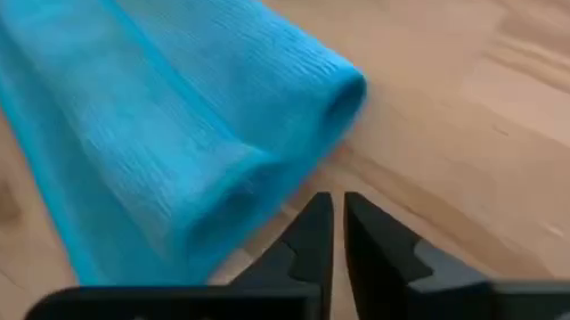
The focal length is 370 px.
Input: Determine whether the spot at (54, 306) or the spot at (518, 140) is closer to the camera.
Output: It's the spot at (54, 306).
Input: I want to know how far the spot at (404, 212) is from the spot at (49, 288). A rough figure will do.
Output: Straight line: 0.15 meters.
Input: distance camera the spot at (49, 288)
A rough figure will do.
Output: Depth: 0.16 meters.
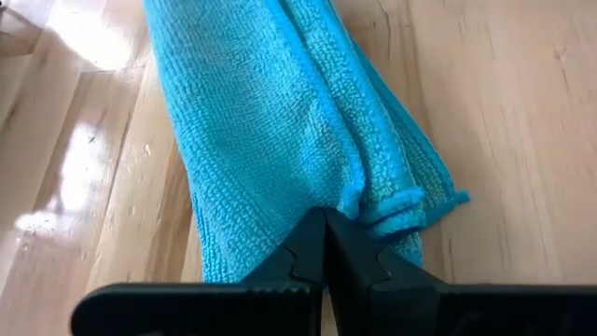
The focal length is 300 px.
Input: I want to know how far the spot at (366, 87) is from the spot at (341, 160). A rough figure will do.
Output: Straight line: 0.03 meters.
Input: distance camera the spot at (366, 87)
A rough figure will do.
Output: Depth: 0.11 meters.
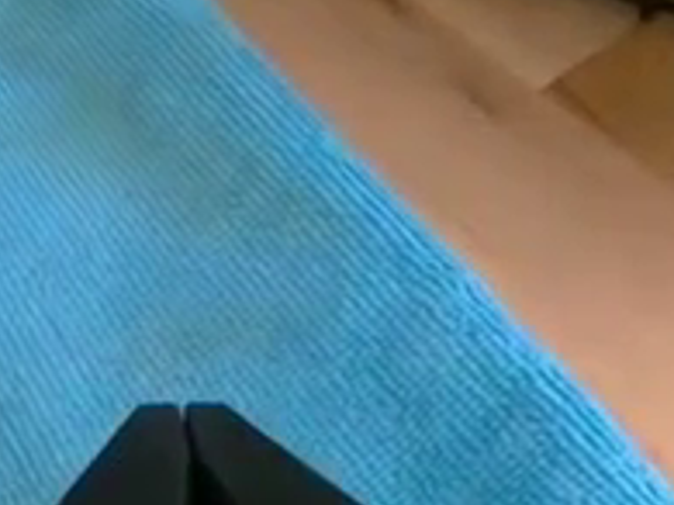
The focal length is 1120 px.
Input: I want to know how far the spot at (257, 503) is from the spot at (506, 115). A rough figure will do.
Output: Straight line: 0.18 meters.
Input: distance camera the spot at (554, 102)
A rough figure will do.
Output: Depth: 0.25 meters.
